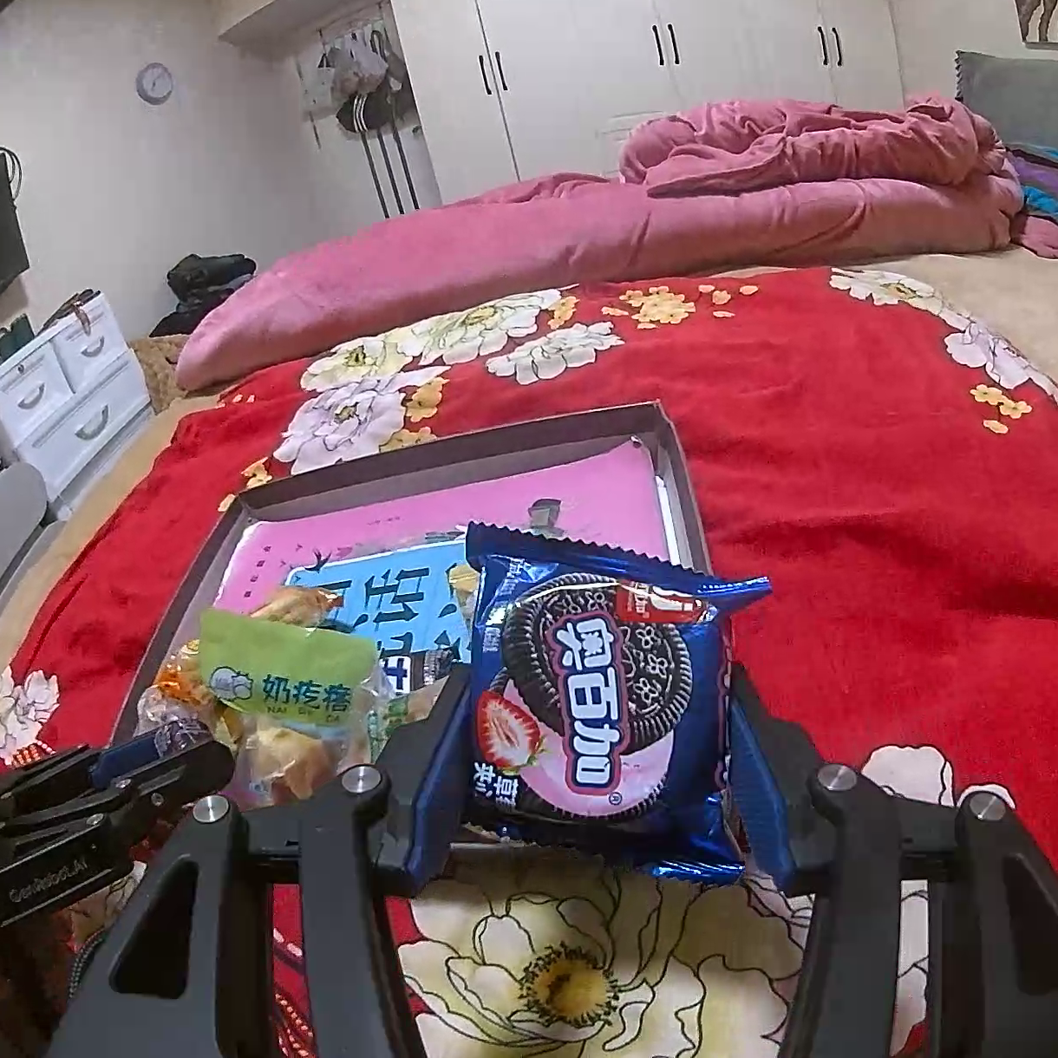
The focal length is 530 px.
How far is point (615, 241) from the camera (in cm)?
56.4
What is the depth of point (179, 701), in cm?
17.4
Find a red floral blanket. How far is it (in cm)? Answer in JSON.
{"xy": [999, 610], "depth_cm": 18.9}
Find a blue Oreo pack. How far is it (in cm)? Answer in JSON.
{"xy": [599, 652], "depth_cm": 10.2}
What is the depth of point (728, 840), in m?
0.091
